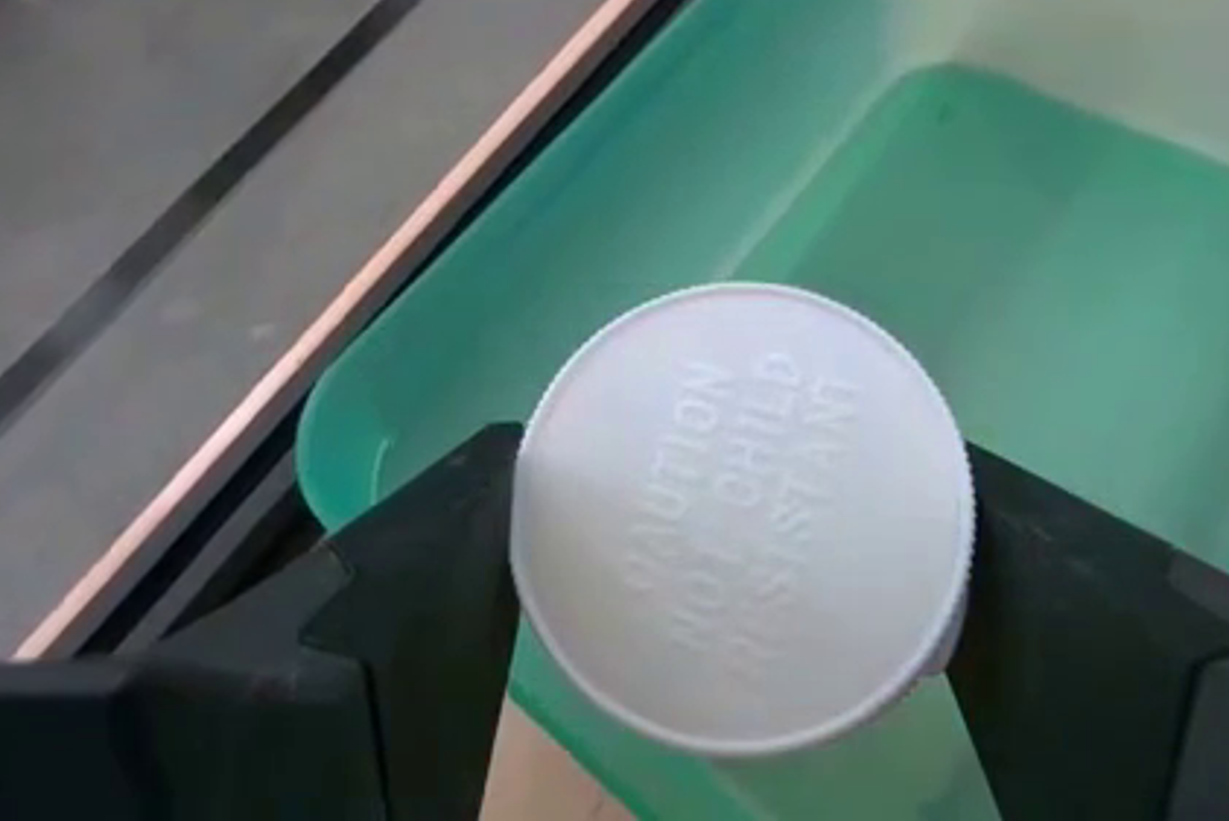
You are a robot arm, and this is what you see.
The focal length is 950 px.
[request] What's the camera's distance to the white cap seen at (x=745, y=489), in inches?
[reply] The white cap seen at (x=745, y=489) sits about 3.6 in away.
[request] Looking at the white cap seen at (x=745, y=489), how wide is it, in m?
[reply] Maybe 0.044 m.
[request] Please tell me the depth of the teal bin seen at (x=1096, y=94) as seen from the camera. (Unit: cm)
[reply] The camera is 21.4 cm from the teal bin seen at (x=1096, y=94).
